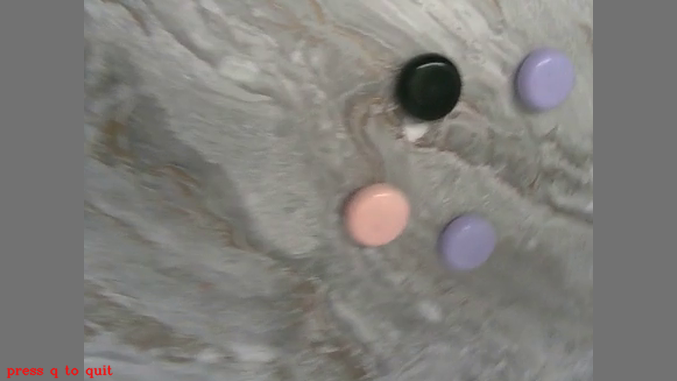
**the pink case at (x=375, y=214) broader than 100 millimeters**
no

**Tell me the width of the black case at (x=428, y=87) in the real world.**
48 millimeters

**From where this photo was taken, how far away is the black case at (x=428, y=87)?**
321 millimeters

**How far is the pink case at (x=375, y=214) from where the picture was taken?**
337 millimeters

